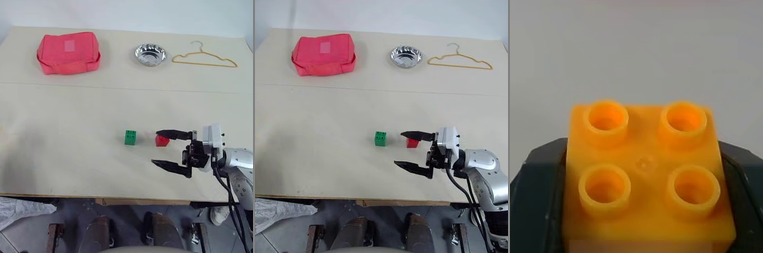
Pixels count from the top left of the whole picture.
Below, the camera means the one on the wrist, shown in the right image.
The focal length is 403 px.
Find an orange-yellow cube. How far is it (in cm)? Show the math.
Pixel: (646, 197)
Endpoints: (565, 199), (728, 199)
Apparent span = 728 - 565 = 163 px
Real span ≈ 3.1 cm
Depth = focal length · real span / apparent span = 403 · 3.1 / 163 = 7.7 cm
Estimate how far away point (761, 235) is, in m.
0.064
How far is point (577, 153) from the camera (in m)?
0.084
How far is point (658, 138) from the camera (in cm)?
8.6
